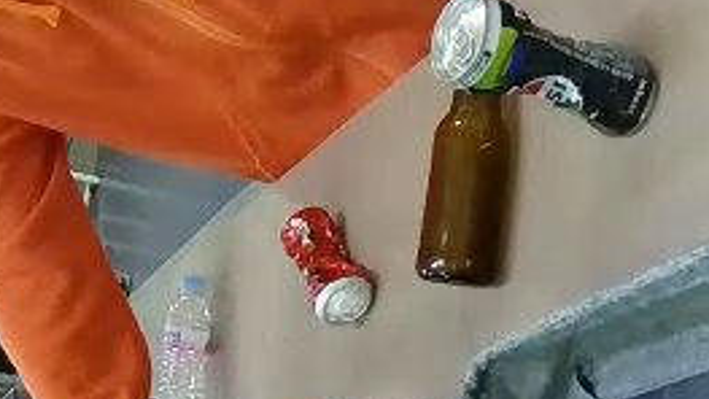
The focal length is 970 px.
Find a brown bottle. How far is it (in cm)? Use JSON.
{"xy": [473, 144], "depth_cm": 67.3}
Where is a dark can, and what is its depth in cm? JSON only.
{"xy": [486, 49], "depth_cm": 51.8}
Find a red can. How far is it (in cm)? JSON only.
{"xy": [343, 292], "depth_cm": 81.4}
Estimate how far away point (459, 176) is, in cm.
67.2
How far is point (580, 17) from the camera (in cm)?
64.8
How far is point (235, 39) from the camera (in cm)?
85.8
